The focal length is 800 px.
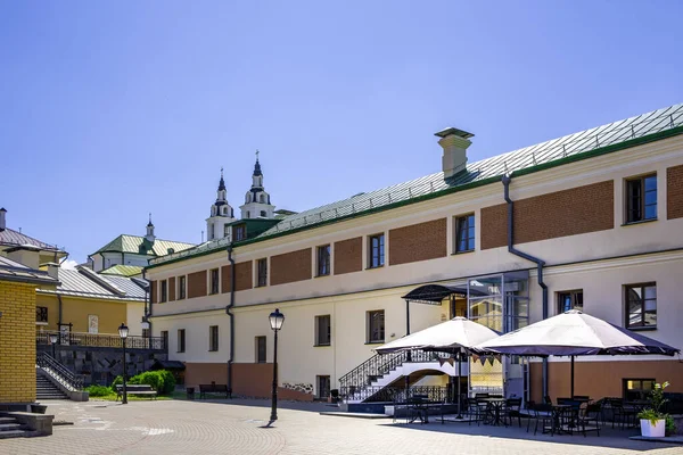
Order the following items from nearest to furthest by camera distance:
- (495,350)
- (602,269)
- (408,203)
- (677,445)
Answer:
1. (677,445)
2. (495,350)
3. (602,269)
4. (408,203)

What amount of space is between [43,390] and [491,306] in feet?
61.0

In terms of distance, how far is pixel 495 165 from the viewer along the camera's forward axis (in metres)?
27.6

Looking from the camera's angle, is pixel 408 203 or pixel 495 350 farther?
pixel 408 203

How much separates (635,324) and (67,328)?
122ft

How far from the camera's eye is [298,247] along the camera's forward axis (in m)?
34.4

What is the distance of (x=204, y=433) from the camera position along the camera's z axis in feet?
60.5

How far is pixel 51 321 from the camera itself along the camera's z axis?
159 ft

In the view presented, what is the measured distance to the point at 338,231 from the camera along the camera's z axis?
32000 millimetres

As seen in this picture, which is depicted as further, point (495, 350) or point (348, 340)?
point (348, 340)

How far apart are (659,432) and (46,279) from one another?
1382 cm

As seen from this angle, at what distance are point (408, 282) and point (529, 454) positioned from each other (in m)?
14.5

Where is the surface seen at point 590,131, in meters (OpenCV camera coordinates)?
(7.99, -3.09, 25.69)

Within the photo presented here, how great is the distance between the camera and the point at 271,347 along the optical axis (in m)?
35.5

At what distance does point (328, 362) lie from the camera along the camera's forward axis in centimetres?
3216

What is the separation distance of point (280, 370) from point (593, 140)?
57.3ft

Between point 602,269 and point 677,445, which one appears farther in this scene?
point 602,269

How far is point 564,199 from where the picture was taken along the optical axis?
23234 millimetres

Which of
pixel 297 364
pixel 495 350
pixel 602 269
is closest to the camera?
pixel 495 350

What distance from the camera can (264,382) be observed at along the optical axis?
35625mm

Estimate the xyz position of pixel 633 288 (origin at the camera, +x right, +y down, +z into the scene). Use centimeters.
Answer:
(782, 163, 2141)

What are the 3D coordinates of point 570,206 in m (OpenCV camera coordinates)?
(6.61, -0.61, 23.03)

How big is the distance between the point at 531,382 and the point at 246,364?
17.0 meters
